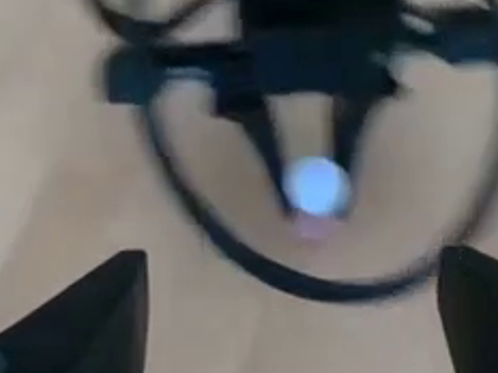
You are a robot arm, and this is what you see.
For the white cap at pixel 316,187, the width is three centimetres.
